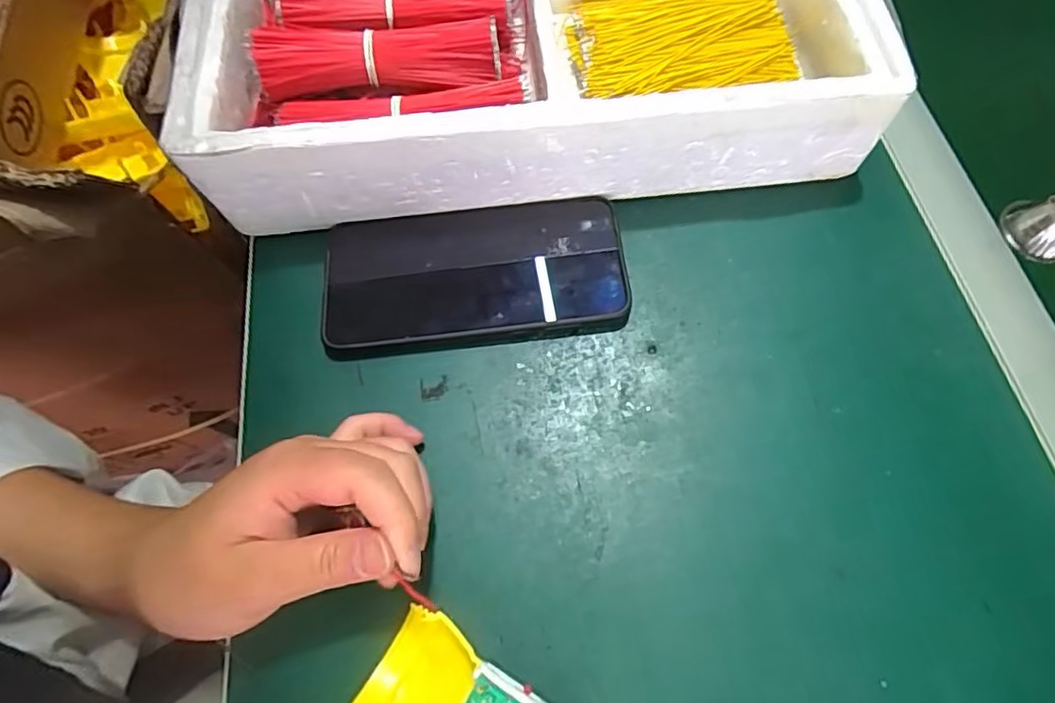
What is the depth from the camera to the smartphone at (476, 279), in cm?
34.3
